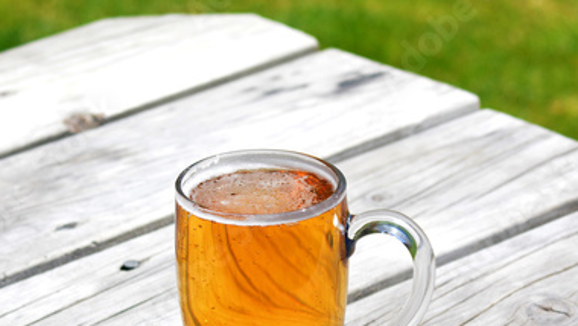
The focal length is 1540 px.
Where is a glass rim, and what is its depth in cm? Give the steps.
Location: (262, 217)
Edge pixels: (175, 189), (346, 185)
Apparent span = √((346 - 175)² + (189 - 185)²) = 171 px
Real span ≈ 8.0 cm
Distance = focal length × real span / apparent span = 1540 × 8.0 / 171 = 72.0 cm
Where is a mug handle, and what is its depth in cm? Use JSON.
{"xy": [419, 284], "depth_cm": 73.5}
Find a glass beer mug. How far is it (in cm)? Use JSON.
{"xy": [276, 294], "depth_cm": 70.7}
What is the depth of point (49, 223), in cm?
93.6
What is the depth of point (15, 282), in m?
0.872
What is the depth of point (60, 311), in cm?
84.0
